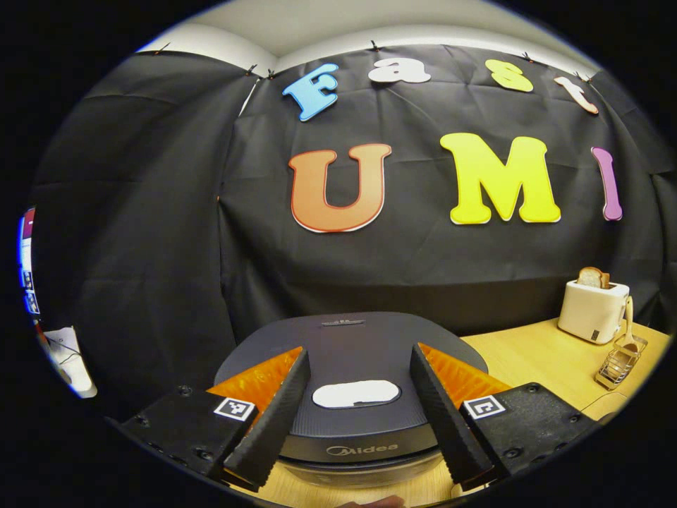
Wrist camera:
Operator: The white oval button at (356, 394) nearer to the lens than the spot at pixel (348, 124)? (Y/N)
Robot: Y
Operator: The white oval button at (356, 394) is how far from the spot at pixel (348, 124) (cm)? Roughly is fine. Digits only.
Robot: 75
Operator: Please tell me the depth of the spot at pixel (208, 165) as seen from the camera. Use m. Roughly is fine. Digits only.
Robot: 0.65
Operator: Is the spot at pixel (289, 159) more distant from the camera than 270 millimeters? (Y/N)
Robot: Y
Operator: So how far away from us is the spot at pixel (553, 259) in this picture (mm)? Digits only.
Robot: 386
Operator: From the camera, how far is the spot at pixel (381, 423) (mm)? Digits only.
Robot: 85
